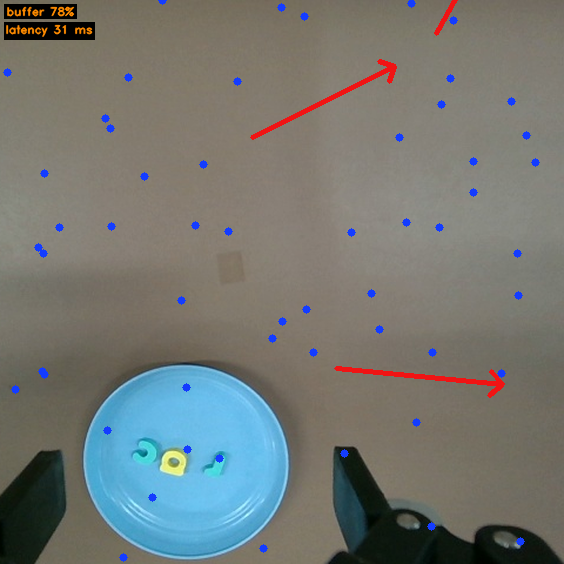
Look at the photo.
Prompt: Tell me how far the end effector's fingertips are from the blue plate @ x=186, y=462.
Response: about 31.1 centimetres

